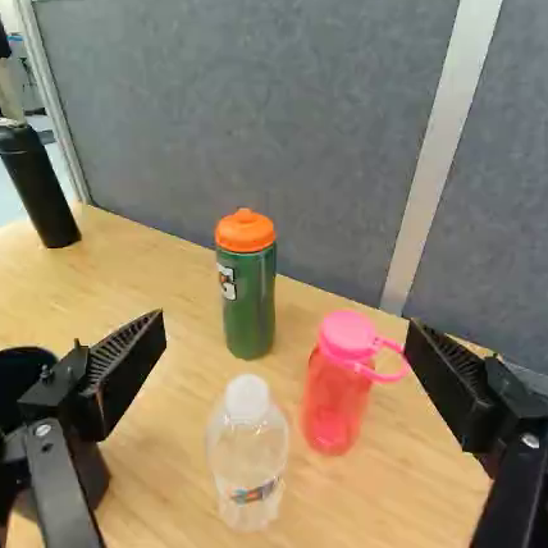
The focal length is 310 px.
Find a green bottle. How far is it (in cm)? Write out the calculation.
Location: (249, 300)
Opposite edges: (219, 283), (274, 283)
Apparent size = 274 - 219 = 55 px
True size ≈ 6.7 cm
Depth = focal length · true size / apparent size = 310 · 6.7 / 55 = 37.8 cm
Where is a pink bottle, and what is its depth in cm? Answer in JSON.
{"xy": [336, 398], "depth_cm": 29.1}
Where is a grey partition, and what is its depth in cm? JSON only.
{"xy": [249, 101], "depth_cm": 50.5}
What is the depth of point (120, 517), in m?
0.291
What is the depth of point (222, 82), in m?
0.510
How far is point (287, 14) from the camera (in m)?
0.417
